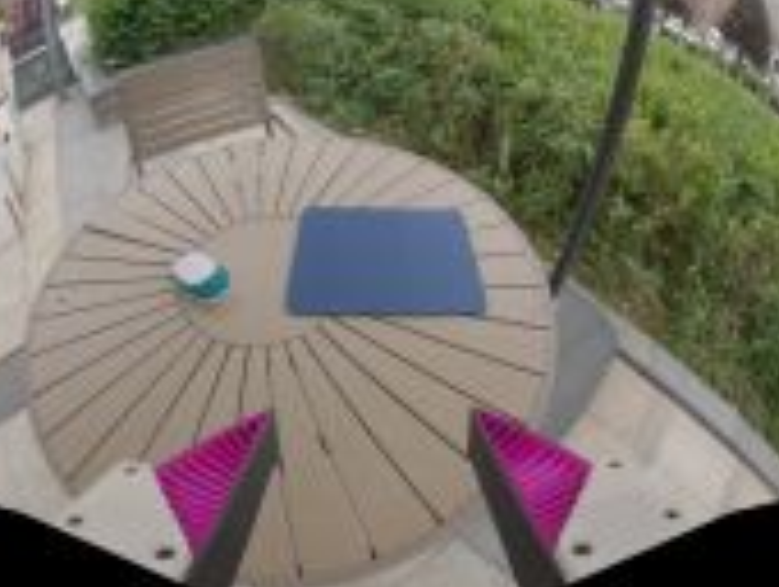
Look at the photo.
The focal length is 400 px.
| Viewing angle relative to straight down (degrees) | 41 |
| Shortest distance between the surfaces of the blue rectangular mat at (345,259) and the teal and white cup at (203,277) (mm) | 74 |
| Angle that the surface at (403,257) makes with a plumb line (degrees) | 90 |
